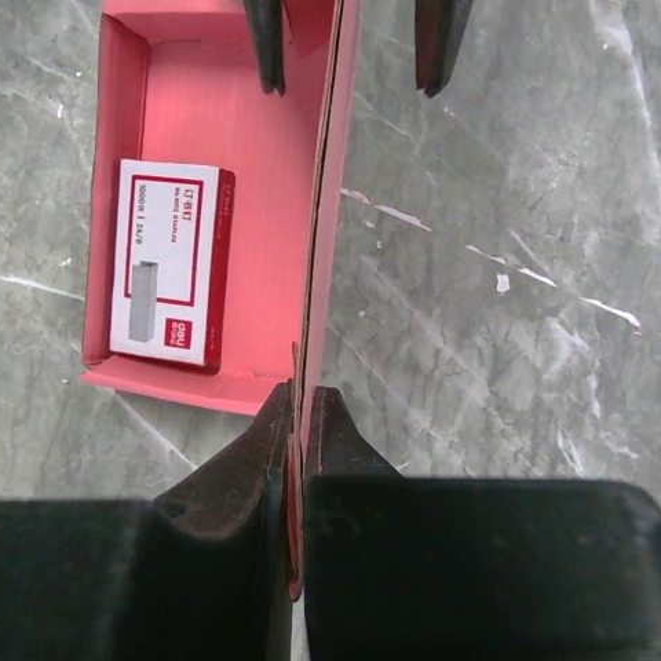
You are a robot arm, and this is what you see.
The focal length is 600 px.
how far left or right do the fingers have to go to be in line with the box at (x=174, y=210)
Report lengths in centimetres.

4.9 centimetres left

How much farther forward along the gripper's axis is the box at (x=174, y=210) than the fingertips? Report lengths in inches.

about 3.1 inches

